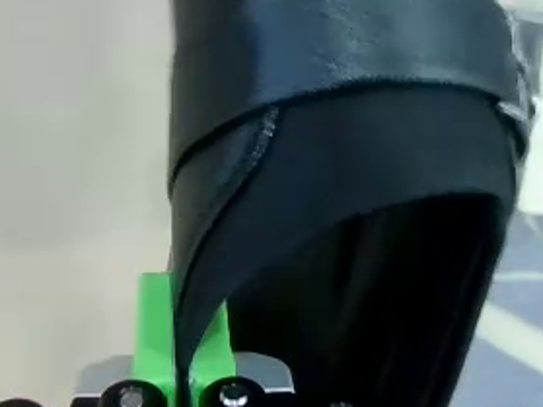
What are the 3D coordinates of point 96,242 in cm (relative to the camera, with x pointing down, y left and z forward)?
(1.8, 7.6, 30.5)

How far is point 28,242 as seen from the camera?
299 millimetres

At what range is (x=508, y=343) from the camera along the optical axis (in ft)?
2.562

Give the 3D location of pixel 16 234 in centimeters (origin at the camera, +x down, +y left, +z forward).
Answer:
(1.5, 11.1, 29.7)

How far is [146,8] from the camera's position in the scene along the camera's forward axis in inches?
10.84

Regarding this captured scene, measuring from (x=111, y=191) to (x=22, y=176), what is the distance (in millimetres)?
39

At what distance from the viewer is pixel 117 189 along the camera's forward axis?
11.76 inches

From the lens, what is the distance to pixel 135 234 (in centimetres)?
30.7

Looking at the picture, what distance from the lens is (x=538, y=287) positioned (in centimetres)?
146.9

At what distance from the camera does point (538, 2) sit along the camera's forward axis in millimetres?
727

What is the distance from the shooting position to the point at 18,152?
0.285 metres

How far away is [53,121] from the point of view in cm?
28.4

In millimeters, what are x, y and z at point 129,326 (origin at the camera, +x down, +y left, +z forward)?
(58, 64, 321)
